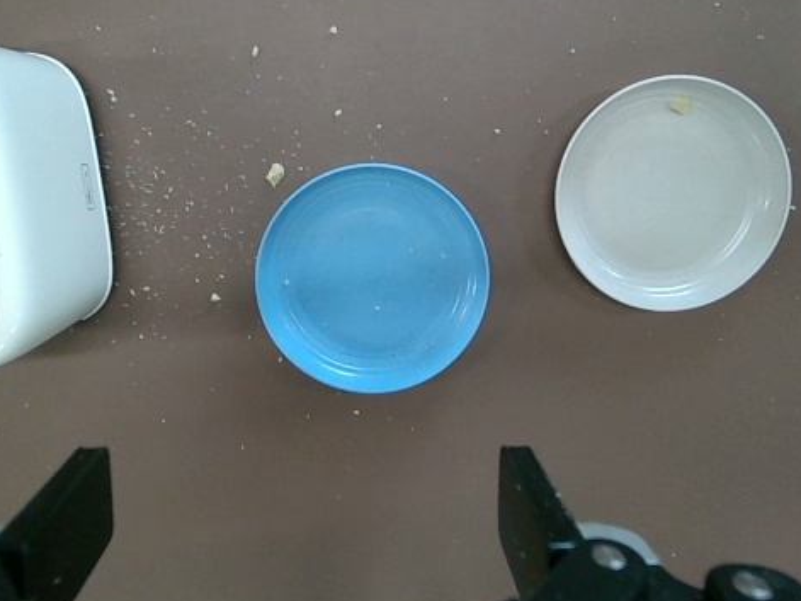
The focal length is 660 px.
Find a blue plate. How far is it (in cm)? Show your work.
Position in the image: (371, 259)
Opposite edges: (290, 360), (453, 196)
Size in the image = sqrt((453 - 290)^2 + (360 - 196)^2) = 231 px
Physical size ≈ 19.7 cm
Distance from the camera = focal length * physical size / size in the image = 660 * 19.7 / 231 = 56.3 cm
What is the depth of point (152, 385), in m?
0.592
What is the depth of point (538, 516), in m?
0.117
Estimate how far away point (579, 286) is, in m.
0.575
